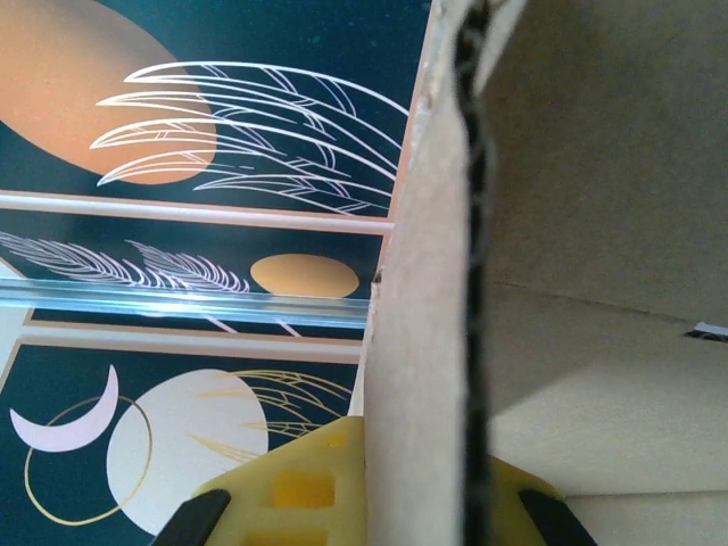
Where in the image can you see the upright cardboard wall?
(421, 341)

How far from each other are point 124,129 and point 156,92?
7.2cm

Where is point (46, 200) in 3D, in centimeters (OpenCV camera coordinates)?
(-41.8, -10.1, 58.5)

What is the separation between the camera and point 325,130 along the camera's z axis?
1.503ft

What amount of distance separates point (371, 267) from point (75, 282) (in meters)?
0.539

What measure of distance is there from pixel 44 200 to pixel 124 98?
9.92 inches

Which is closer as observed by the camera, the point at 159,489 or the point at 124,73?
the point at 124,73

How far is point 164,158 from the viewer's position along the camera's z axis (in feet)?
1.658

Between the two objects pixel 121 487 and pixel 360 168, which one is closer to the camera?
pixel 360 168

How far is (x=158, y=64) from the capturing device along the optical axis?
396 millimetres

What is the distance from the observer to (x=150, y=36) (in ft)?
1.225

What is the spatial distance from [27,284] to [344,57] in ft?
2.461

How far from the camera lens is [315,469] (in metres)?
0.070

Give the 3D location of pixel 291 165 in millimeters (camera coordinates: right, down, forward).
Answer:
(-81, -127, 508)

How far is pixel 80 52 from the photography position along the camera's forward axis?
1.276ft

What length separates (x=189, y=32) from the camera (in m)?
0.369

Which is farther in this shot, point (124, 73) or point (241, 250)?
point (241, 250)

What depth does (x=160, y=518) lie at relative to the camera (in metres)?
0.673
